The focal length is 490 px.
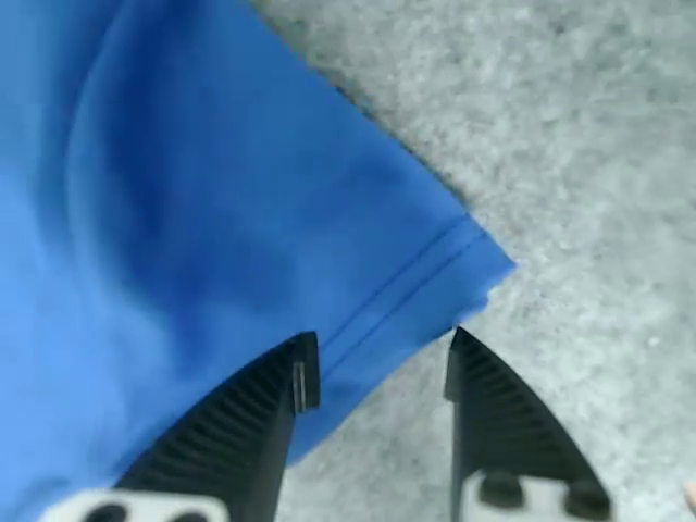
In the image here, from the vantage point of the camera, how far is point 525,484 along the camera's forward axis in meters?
0.077

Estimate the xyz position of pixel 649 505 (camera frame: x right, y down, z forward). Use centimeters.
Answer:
(10.4, 8.3, 16.7)

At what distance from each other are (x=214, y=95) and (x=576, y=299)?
4.16 inches

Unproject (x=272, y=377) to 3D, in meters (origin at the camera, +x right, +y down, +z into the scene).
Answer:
(-0.017, 0.026, 0.112)

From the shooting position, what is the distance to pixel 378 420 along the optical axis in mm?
156

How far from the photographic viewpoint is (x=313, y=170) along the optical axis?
11.4 cm

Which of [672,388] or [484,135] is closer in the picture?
[484,135]

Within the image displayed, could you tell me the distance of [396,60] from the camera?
0.108 metres

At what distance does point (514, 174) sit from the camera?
0.119 meters

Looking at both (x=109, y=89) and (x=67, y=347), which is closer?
(x=109, y=89)

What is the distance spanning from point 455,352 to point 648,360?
65mm

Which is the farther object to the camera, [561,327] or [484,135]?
[561,327]

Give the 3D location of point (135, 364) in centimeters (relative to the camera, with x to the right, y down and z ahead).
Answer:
(-5.9, 2.9, 13.9)

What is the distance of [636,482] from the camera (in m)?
0.163

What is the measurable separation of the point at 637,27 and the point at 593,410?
0.351ft

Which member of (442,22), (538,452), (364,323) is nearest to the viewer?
(538,452)

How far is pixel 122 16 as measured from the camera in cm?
10.2

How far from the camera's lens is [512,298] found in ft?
0.441

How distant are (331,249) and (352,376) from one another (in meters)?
0.036

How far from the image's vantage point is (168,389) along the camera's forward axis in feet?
0.465

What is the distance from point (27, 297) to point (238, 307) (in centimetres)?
5.7

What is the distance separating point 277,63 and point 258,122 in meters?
0.013

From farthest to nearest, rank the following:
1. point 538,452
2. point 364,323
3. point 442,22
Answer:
point 364,323 > point 442,22 > point 538,452
